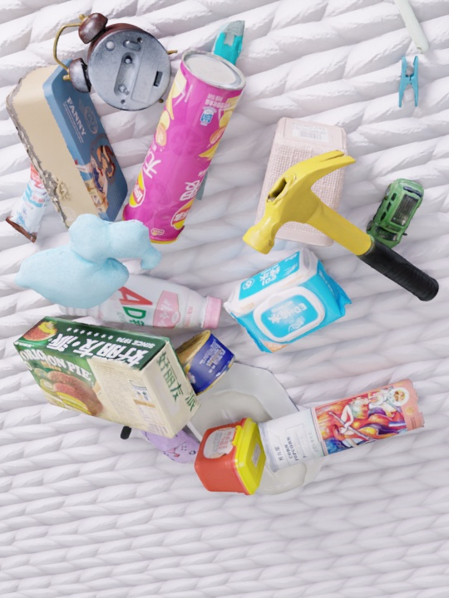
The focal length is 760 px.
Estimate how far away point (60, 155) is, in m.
0.796
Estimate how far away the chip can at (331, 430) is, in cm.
103.2
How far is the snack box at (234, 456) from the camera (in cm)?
104.3
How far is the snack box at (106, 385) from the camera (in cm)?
96.4
